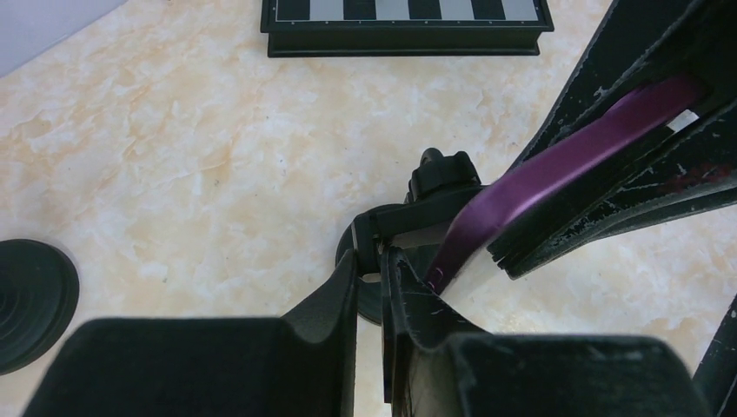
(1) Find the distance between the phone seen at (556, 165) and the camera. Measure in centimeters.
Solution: Approximately 7.1 cm
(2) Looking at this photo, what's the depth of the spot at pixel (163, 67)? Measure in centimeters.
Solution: Approximately 41.4 cm
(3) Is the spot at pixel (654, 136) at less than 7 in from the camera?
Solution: Yes
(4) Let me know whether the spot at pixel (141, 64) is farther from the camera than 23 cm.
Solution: Yes
